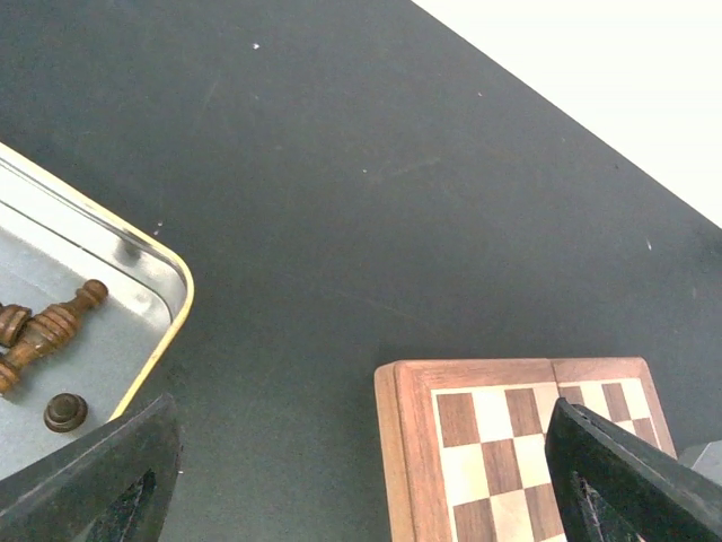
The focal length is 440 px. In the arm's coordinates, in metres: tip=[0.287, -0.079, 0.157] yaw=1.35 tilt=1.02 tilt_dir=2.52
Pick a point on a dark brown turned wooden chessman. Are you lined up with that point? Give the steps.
Dark brown turned wooden chessman: at (51, 328)
Going straight down, the gripper lands at: (198, 459)
Offset right in the picture ≈ -0.073 m
Offset up in the picture ≈ 0.046 m
Picture right, in the arm's axes = (cos(yaw), sin(yaw)) = (cos(1.35), sin(1.35)) = (0.219, 0.976)
Picture up, in the arm's axes = (-sin(yaw), cos(yaw)) = (-0.976, 0.219)
Move = offset right * picture right + offset up * picture up = -0.073 * (0.219, 0.976) + 0.046 * (-0.976, 0.219) = (-0.061, -0.061) m
New position = tip + move = (0.287, -0.079) + (-0.061, -0.061) = (0.226, -0.140) m
Length of the move = sqrt((-0.061)^2 + (-0.061)^2) = 0.086 m
Lined up (within 0.02 m)? 0.086 >= 0.02, so no
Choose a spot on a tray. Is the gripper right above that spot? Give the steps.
Tray: at (61, 239)
Going straight down, the gripper lands at: (198, 459)
Offset right in the picture ≈ -0.081 m
Offset up in the picture ≈ 0.092 m
Picture right, in the arm's axes = (cos(yaw), sin(yaw)) = (cos(1.35), sin(1.35)) = (0.219, 0.976)
Picture up, in the arm's axes = (-sin(yaw), cos(yaw)) = (-0.976, 0.219)
Move = offset right * picture right + offset up * picture up = -0.081 * (0.219, 0.976) + 0.092 * (-0.976, 0.219) = (-0.108, -0.059) m
New position = tip + move = (0.287, -0.079) + (-0.108, -0.059) = (0.179, -0.138) m
Length of the move = sqrt((-0.108)^2 + (-0.059)^2) = 0.123 m
Lined up (within 0.02 m)? 0.123 >= 0.02, so no
